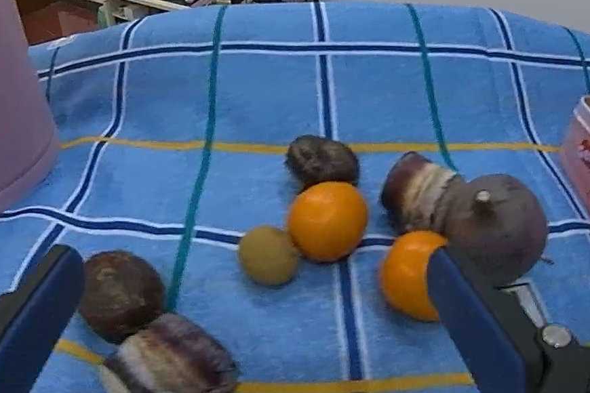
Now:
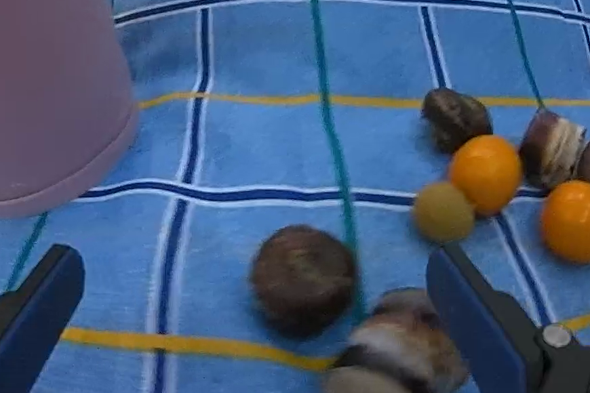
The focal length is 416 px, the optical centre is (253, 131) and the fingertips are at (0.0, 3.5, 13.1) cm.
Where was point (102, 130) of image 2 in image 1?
[15, 164]
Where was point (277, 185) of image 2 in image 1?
[135, 219]
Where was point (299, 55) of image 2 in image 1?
[197, 104]
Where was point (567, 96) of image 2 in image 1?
[481, 139]
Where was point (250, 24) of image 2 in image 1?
[159, 75]
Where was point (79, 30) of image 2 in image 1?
out of view
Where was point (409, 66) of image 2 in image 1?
[297, 114]
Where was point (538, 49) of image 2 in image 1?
[450, 92]
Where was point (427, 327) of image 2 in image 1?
[166, 346]
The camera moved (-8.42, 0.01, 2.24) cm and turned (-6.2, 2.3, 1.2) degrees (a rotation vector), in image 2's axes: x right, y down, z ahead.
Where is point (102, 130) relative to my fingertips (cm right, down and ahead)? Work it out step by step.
Match in image 1: (15, 164)
Lens distortion: too large to triangulate
Estimated depth ≈ 21.0 cm
Right of the camera ≈ -8.1 cm
Down from the camera ≈ -0.1 cm
Offset = (right, down, depth) − fingertips = (-8.1, -0.1, 21.0) − (0.0, 3.5, 13.1) = (-8.1, -3.6, 7.9) cm
Would the fingertips close on that exact spot? no
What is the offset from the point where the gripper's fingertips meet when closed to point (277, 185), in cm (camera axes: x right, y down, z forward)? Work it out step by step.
Match in image 1: (135, 219)
Lens distortion: small
With the camera's turn undone = (135, 219) rotated by (6.2, -2.3, -1.2) degrees = (120, 176)
Disparity in x = 120 − 277 = -157 px
Pixels from centre = 120 − 253 = -133 px
Depth = (focal length × move right − pixels from centre × move ahead) ÷ disparity = (416 × (-8.42) − (-133) × 2.24) ÷ (-157) = (-3502.72 − (-297.92)) ÷ (-157) = -3204.8 ÷ (-157) = 20.4 cm
Right of the camera = (x − centre x) × depth ÷ focal length = (277 − 253) × 20.4 ÷ 416 = 1.2 cm
Down from the camera = (y − centre y) × depth ÷ focal length = (185 − 131) × 20.4 ÷ 416 = 2.6 cm
Offset = (right, down, depth) − fingertips = (1.2, 2.6, 20.4) − (0.0, 3.5, 13.1) = (1.2, -0.9, 7.3) cm
Would the fingertips close on that exact spot? no
